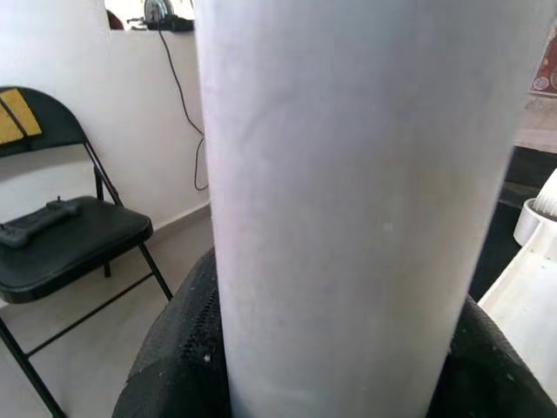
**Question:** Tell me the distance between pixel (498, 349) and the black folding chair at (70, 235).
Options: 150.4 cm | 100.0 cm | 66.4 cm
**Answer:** 100.0 cm

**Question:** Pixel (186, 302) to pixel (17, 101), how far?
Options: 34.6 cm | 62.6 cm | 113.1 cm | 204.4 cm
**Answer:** 113.1 cm

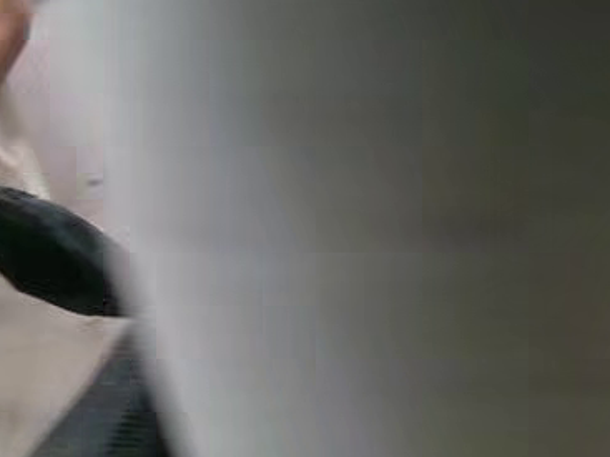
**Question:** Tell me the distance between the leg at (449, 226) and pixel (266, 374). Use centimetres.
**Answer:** 2.1 cm.

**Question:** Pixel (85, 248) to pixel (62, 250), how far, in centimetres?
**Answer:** 0.7 cm.

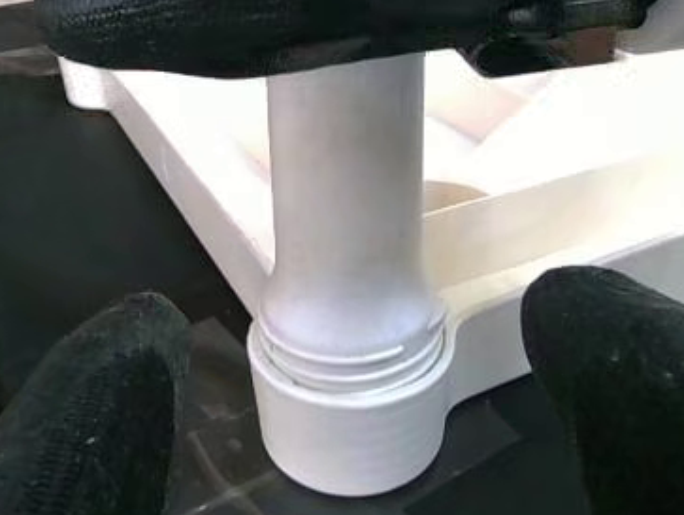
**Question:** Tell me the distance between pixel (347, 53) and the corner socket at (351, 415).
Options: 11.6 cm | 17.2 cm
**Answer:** 11.6 cm

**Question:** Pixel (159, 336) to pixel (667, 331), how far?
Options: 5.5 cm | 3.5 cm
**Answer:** 5.5 cm

